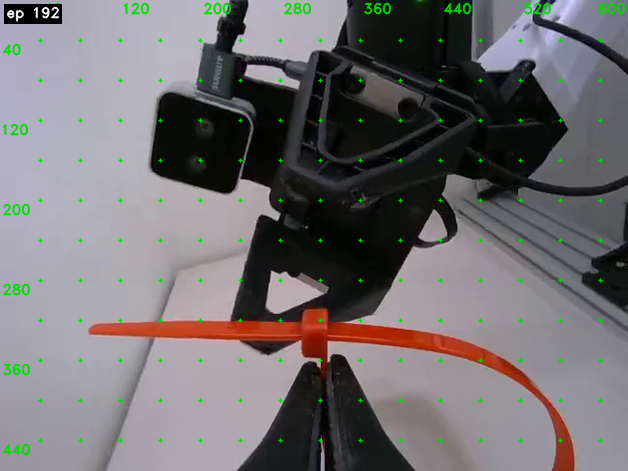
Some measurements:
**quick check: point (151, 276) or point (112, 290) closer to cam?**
It's point (112, 290).

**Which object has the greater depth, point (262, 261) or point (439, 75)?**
That's point (439, 75).

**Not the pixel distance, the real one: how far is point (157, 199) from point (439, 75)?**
~78.8 cm

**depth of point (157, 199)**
Roughly 86.5 cm from the viewpoint.

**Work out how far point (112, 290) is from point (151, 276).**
It's about 16.8 cm.

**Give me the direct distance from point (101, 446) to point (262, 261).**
Approximately 50.4 cm.

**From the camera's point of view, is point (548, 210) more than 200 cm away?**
No

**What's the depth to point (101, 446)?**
It's 49.5 cm away.

